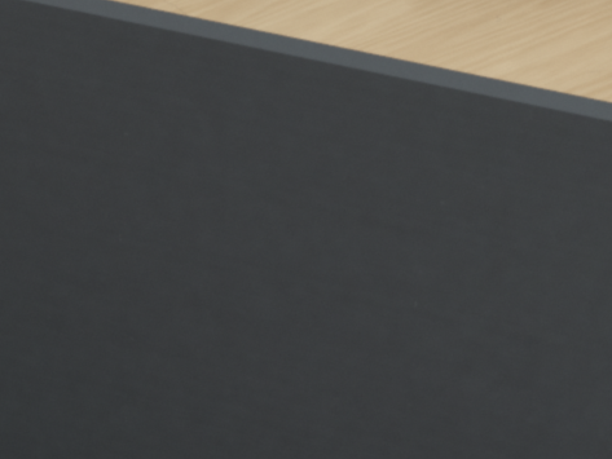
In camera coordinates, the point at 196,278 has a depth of forty-two centimetres.
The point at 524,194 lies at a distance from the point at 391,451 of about ten centimetres.
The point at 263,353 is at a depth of forty-three centimetres.
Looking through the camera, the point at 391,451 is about forty-five centimetres away.
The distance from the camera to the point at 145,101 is thirty-eight centimetres.
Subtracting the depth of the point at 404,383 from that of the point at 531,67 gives twenty-seven centimetres.
